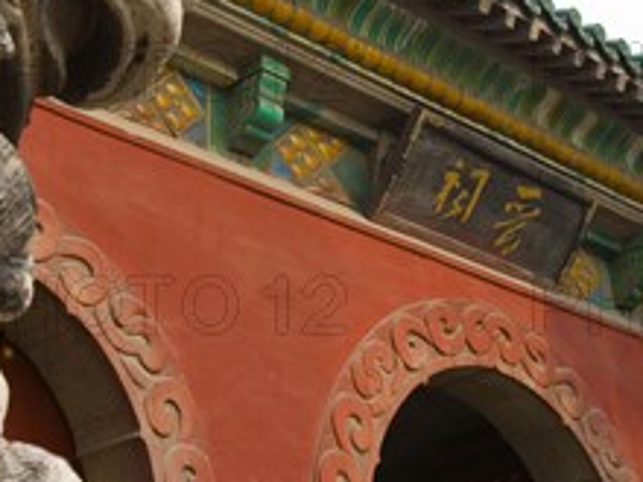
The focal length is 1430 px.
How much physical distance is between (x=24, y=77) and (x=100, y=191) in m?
3.03

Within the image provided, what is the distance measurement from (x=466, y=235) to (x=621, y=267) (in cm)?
120

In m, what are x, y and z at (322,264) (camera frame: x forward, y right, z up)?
(5.37, 0.00, -0.09)

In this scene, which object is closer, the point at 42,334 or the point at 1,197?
the point at 1,197

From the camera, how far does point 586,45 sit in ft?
19.4

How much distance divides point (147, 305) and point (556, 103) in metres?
2.42

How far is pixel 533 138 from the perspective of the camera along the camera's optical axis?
6256mm

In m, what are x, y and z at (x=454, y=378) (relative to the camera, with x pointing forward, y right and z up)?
(6.01, 0.55, -0.56)

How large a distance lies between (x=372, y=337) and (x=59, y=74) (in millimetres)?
3826

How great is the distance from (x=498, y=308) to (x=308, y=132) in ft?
3.81

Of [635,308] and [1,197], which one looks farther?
[635,308]

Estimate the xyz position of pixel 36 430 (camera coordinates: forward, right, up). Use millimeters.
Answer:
(4535, -905, -602)

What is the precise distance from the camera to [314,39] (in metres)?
5.37

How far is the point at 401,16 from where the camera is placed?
5572 millimetres

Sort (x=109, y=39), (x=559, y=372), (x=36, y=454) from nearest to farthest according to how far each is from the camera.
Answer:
(x=36, y=454)
(x=109, y=39)
(x=559, y=372)

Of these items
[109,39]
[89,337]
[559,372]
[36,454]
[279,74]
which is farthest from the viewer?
[559,372]

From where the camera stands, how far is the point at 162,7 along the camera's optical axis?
168cm

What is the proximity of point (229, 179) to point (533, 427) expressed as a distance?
1.98 metres

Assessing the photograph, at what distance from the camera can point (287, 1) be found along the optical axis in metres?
5.22

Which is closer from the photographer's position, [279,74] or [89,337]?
[89,337]

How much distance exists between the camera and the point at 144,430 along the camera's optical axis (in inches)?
176

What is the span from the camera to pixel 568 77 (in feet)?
19.9

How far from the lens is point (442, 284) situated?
5912 millimetres
